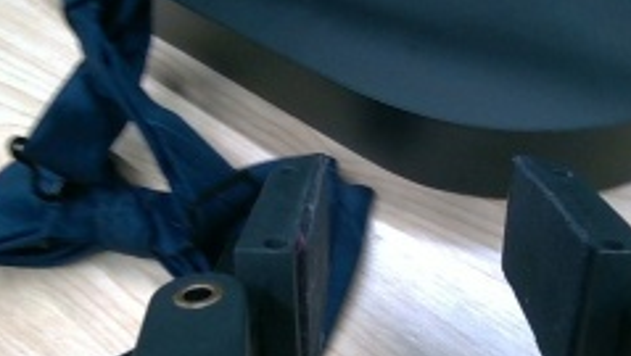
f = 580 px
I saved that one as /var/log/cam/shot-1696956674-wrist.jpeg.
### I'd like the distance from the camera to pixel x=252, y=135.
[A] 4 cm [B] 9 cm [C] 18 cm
C

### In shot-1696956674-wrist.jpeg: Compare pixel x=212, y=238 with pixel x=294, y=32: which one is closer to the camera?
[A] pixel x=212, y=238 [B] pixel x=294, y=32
A

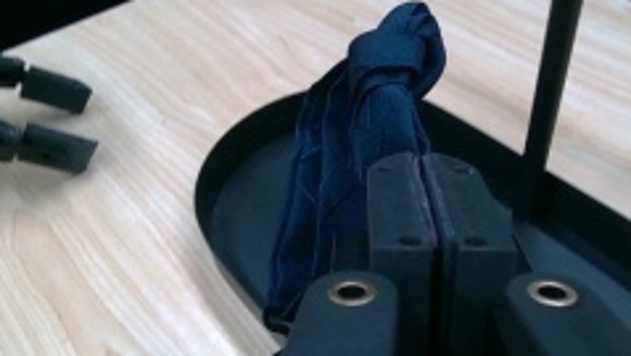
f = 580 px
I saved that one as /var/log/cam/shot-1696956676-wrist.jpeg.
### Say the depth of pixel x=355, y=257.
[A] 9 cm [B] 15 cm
A

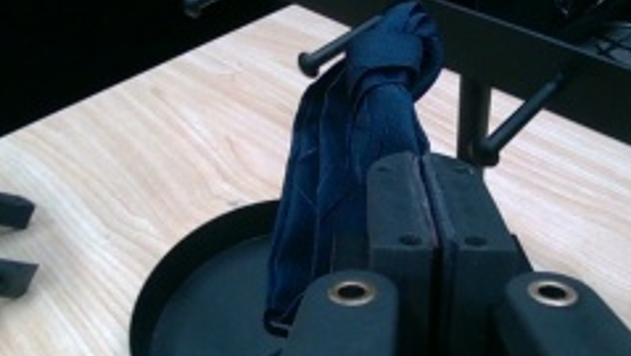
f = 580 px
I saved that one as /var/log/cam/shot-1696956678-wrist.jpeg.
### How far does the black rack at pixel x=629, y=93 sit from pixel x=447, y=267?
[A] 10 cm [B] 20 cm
A

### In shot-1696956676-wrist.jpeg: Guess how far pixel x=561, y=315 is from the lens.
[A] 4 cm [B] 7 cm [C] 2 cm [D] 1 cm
B

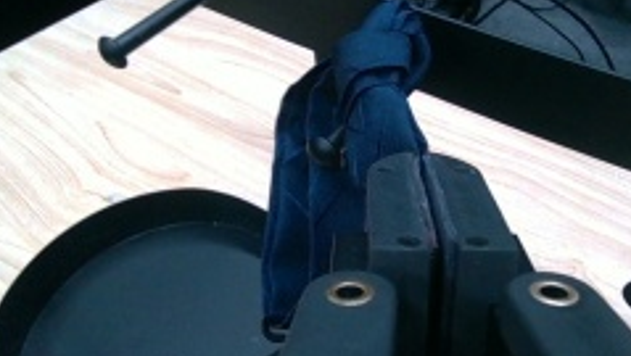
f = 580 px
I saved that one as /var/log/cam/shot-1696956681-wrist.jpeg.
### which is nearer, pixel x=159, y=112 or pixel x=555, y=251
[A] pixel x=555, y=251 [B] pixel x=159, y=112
A

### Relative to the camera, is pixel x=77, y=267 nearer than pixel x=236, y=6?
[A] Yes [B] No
B

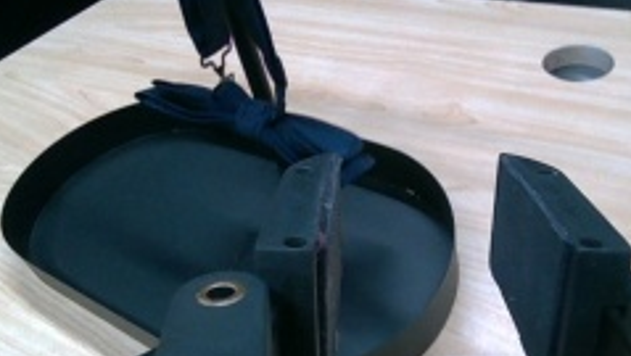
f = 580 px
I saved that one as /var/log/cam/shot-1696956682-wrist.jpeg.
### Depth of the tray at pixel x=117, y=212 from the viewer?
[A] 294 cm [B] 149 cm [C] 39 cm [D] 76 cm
C

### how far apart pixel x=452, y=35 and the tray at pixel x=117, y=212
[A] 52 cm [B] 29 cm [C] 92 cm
B

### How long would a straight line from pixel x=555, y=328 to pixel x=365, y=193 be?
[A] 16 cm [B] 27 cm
B

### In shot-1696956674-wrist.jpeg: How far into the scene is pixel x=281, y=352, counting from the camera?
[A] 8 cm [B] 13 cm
A

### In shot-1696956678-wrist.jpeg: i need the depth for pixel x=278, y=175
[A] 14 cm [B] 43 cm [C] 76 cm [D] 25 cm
B

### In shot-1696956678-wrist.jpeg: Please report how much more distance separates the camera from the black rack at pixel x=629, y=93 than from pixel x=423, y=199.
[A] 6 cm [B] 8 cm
A

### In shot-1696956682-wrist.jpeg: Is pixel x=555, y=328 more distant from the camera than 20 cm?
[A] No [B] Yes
A

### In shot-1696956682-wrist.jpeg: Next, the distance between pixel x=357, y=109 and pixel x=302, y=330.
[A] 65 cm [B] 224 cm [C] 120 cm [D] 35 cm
D

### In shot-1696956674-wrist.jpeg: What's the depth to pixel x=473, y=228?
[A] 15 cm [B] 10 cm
A

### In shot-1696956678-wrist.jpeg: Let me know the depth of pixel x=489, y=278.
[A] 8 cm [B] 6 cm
A

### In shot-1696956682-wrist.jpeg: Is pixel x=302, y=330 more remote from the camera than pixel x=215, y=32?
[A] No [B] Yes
A

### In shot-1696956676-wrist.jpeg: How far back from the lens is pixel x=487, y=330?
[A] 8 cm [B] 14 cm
A

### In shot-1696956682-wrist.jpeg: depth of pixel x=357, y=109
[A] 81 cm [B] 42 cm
B

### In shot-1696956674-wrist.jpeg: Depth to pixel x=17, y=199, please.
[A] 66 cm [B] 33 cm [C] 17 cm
C

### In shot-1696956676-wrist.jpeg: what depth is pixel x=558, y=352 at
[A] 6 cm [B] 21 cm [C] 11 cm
A

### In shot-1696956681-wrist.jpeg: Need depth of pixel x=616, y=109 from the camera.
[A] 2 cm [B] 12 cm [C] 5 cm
B

